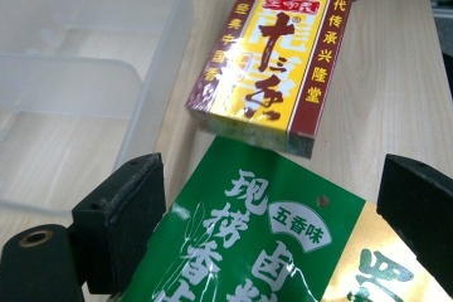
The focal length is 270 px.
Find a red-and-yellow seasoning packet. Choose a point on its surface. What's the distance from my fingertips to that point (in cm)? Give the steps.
Where the fingertips would meet: pixel (271, 169), depth ≈ 11.4 cm
Red-and-yellow seasoning packet: pixel (258, 97), depth ≈ 11.7 cm
Forward = object depth - fingertip depth = 11.7 - 11.4 = 0.3 cm
Right of the fingertips ≈ -0.5 cm
Down from the fingertips ≈ -3.1 cm
Distance = sqrt(forward^2 + right^2 + down^2) = sqrt(0.3^2 + (-0.5)^2 + (-3.1)^2) = 3.2 cm
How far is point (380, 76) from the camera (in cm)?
22.7
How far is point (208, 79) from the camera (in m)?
0.124
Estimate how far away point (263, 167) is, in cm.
17.9
